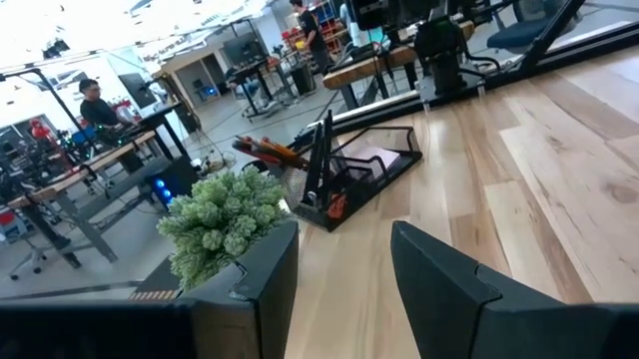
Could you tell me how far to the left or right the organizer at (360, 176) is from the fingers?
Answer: Estimate: 4.6 cm right.
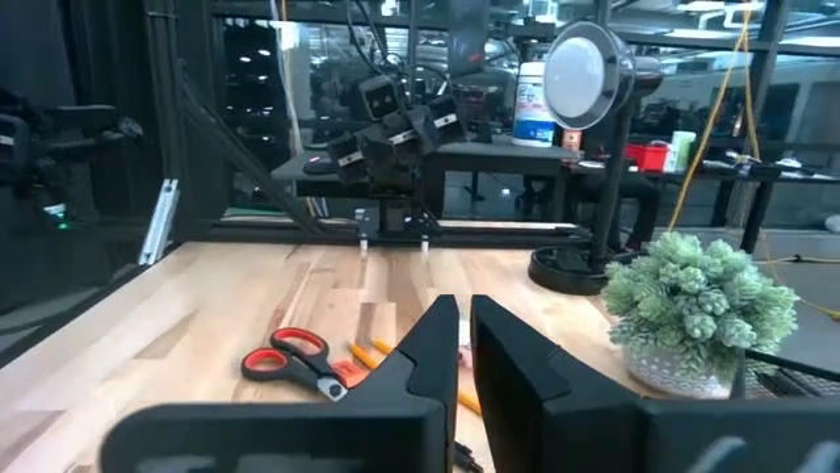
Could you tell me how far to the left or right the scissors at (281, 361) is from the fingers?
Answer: Estimate: 14.8 cm left.
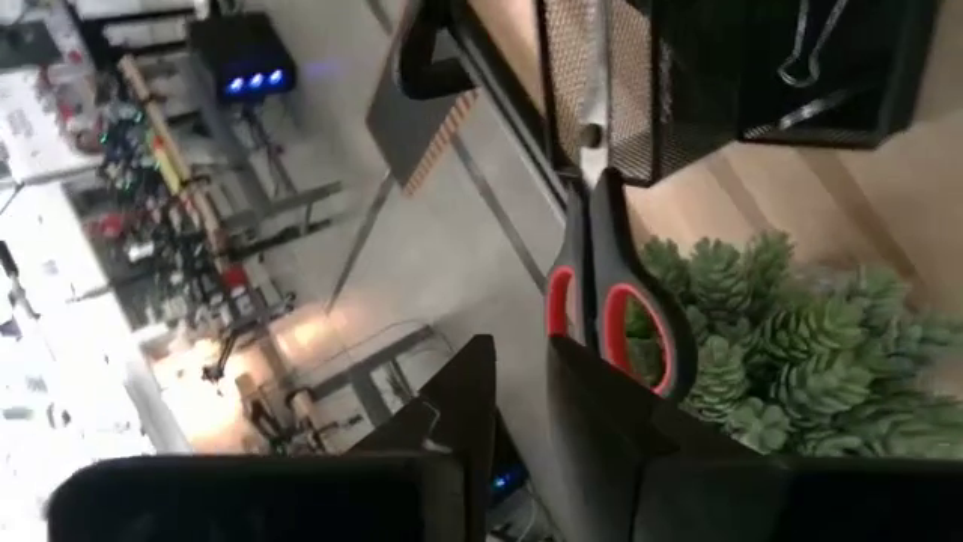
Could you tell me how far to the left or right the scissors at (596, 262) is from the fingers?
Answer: Estimate: 3.2 cm right.
